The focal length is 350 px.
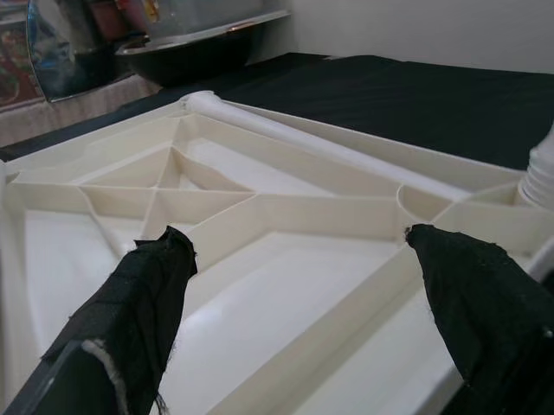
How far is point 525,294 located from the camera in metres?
0.063

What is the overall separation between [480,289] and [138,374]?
0.231 feet

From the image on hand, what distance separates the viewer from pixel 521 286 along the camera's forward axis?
0.214 feet

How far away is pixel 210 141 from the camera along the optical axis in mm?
406

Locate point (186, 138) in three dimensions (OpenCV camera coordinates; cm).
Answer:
(-11.1, -8.3, 42.2)

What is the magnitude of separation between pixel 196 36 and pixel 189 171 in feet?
1.690

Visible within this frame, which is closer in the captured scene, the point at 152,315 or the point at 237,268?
the point at 152,315

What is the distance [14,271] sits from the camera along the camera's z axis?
234 millimetres

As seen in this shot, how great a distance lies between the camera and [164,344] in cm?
8.0

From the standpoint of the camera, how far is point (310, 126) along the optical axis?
12.87 inches

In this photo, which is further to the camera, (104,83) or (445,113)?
(104,83)

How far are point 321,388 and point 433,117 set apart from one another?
342mm

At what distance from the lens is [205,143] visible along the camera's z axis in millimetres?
405

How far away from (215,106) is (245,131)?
9.0 cm

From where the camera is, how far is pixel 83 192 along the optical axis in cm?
29.1

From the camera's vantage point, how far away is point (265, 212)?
0.743ft

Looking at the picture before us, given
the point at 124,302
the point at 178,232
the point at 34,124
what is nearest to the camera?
the point at 124,302

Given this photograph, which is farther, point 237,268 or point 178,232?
point 237,268

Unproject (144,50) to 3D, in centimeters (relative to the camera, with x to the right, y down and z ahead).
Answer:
(-29.4, -34.3, 76.4)

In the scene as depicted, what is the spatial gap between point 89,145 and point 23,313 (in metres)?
0.235

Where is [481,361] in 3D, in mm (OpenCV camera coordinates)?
(41, 31, 71)

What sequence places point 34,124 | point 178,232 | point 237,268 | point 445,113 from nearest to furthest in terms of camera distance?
point 178,232 → point 237,268 → point 445,113 → point 34,124

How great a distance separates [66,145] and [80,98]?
26.83 inches
